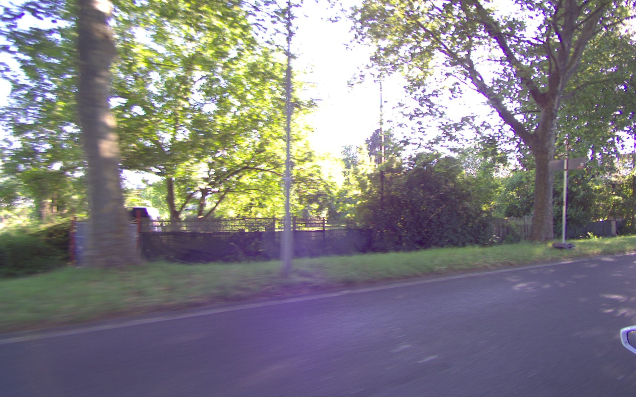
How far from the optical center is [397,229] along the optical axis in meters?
16.6

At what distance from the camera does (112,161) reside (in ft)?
19.5

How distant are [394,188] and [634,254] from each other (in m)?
8.55

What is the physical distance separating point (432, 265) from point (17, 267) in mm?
14102

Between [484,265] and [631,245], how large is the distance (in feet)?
28.6

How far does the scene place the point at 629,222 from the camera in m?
29.8

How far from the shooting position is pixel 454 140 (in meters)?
15.4

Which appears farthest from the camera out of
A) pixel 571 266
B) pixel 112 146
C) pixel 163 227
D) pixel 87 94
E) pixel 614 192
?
pixel 614 192

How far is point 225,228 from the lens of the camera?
13827 millimetres

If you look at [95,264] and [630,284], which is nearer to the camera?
[630,284]

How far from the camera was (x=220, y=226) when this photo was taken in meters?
13.8

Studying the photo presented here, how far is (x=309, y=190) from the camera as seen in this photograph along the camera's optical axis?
13.8 metres

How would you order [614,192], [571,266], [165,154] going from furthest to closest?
[614,192] > [165,154] > [571,266]

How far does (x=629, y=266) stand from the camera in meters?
7.95

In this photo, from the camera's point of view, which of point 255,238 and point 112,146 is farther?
point 255,238

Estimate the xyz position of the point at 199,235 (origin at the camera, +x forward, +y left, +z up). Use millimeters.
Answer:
(13252, 4921, -1335)

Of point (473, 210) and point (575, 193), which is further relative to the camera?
point (575, 193)

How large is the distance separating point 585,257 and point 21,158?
18.6m

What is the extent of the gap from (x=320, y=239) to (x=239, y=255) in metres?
4.24

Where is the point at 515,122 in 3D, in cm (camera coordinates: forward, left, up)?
(1309, -782, 302)

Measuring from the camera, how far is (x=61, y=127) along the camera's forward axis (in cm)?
985

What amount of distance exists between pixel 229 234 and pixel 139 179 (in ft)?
14.8

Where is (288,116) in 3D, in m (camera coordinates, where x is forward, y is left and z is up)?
(5.93, 0.58, 1.48)
